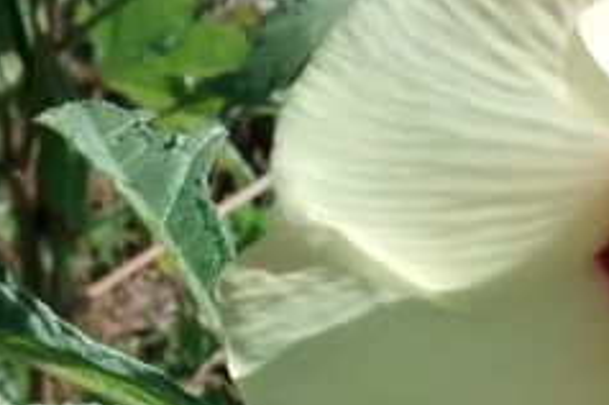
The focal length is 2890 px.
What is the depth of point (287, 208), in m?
0.254
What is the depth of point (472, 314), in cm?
27.0
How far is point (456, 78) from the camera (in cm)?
24.9
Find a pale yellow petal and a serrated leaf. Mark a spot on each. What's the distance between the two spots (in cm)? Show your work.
Pale yellow petal: at (484, 90), depth ≈ 25.2 cm
Serrated leaf: at (157, 185), depth ≈ 32.7 cm
Difference in the image plane ≈ 3.8 cm
Depth difference = 32.7 - 25.2 = 7.5 cm
Distance = √(difference in the image plane² + depth difference²) = √(3.8² + 7.5²) = 8.4 cm
